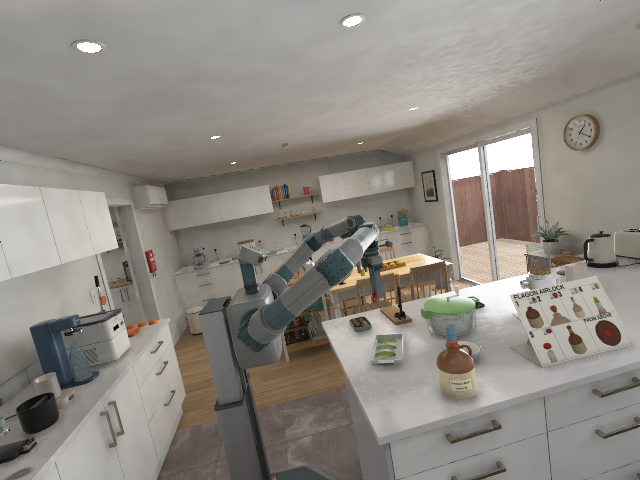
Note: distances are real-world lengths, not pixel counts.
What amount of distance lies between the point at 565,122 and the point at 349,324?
274.0 cm

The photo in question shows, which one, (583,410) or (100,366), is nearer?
(583,410)

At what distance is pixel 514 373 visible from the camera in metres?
1.312

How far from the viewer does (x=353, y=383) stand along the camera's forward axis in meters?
1.438

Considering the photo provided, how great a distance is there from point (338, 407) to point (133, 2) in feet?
9.186

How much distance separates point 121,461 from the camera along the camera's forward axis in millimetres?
1802

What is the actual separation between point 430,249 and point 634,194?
3524mm

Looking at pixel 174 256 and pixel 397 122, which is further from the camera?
pixel 174 256

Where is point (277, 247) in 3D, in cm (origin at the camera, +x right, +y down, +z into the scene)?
(-79.0, 13.9, 611.5)

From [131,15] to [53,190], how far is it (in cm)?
152.2

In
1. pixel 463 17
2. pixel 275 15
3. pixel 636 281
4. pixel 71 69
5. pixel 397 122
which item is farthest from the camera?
pixel 397 122

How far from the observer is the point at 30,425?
1472 millimetres

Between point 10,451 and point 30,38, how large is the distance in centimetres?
159.0

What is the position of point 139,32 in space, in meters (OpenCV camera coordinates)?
(-0.638, -0.733, 1.162)

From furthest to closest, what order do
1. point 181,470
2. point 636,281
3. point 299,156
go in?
point 299,156 > point 181,470 > point 636,281

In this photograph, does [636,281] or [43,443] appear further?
[636,281]

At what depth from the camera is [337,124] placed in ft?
10.902

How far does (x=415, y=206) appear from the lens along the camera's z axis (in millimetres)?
6259

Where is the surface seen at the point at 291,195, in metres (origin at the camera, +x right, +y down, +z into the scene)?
(-0.526, -0.821, 6.068)

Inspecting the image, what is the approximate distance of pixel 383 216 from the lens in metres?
6.405

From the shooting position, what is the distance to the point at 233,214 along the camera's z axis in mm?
5582

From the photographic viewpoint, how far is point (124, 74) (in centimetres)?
145.5

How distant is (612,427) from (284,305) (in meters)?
1.403
